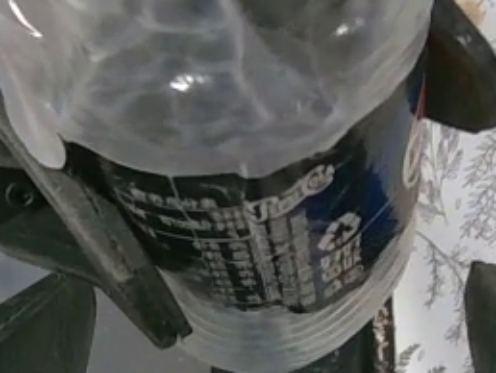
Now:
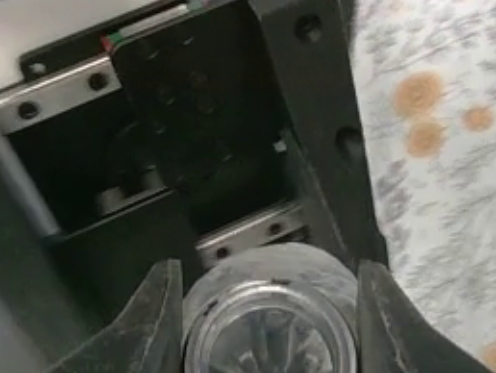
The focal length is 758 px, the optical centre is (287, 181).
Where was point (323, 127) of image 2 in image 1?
moved
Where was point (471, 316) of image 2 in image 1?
out of view
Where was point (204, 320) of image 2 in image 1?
moved
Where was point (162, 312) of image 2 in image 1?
on the gripper
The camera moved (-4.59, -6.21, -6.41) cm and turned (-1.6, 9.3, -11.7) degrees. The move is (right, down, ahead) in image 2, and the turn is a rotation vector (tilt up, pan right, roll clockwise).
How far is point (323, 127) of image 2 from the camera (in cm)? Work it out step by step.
Match in image 1: it moved, so can't triangulate
Depth ~ 19.8 cm
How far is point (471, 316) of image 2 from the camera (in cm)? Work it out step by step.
Match in image 1: out of view, so can't triangulate
Depth ~ 43.3 cm
